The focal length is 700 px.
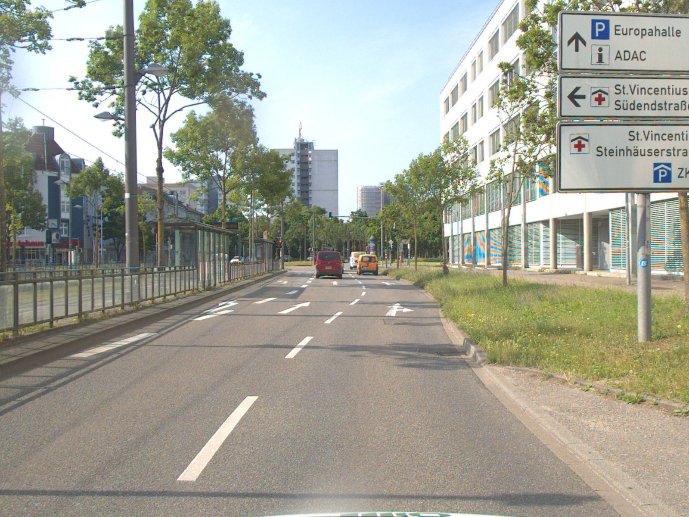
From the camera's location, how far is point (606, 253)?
37.1 meters

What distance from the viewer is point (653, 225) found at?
27.7 metres

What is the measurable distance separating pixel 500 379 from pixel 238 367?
359 centimetres

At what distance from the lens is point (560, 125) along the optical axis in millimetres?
12508

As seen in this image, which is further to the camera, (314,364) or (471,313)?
(471,313)

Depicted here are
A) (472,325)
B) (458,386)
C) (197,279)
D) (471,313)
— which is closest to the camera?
(458,386)

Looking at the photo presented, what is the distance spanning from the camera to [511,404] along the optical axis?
7.51m

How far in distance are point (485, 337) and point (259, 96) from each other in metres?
14.7

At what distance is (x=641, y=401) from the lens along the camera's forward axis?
23.8 ft

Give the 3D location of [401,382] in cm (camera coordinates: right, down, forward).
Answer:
(72, 149, 880)

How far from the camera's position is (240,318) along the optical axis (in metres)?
17.1

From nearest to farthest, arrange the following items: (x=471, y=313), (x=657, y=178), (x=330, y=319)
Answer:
1. (x=657, y=178)
2. (x=471, y=313)
3. (x=330, y=319)

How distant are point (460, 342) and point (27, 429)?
27.9 feet

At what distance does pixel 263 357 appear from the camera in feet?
35.0

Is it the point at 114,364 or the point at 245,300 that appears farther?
the point at 245,300

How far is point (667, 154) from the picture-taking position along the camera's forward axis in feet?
33.5

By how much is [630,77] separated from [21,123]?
1010 cm

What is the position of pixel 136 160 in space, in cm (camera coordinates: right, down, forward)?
(-541, -242, 1816)

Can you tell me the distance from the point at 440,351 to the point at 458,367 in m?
1.78

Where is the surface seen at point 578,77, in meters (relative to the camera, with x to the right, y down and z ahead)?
(3.44, -2.54, 10.15)

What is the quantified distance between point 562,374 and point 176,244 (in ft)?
64.9

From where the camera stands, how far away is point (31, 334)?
1115 cm

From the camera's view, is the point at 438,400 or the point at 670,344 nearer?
the point at 438,400
